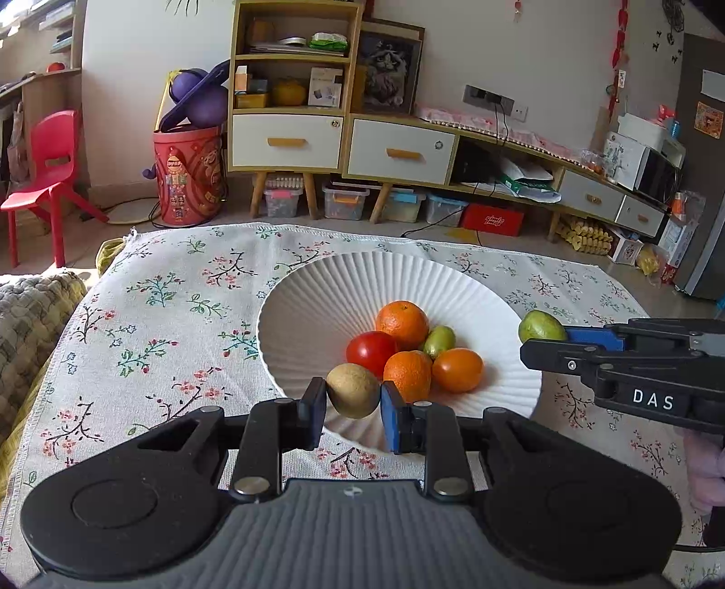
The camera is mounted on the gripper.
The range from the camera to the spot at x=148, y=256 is 12.1 inches.
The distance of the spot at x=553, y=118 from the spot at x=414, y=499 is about 70.8 inches.
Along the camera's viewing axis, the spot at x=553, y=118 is 48.3 inches out.
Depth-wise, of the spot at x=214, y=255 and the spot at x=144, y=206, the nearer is the spot at x=214, y=255.
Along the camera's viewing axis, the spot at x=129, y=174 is 46.0 inches out.
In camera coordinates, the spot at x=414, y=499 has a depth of 2.2 inches.
